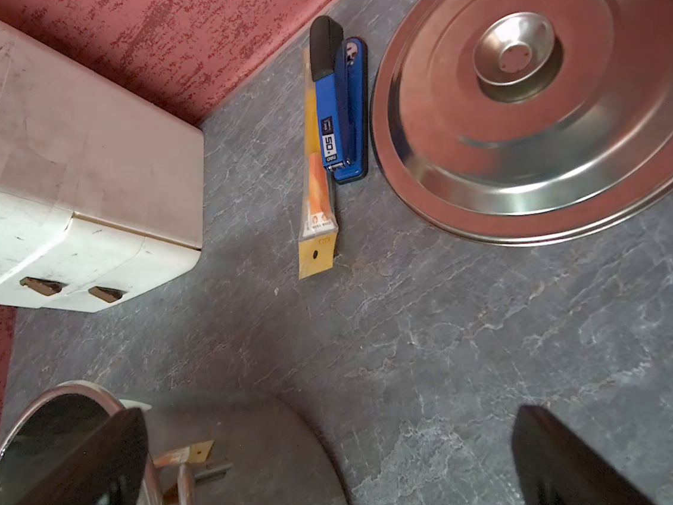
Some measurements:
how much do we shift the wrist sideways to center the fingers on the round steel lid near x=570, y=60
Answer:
Probably 174 mm to the right.
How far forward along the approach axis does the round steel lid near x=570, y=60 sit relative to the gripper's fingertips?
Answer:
Around 237 mm forward.
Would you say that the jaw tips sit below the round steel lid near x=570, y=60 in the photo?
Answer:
Yes.
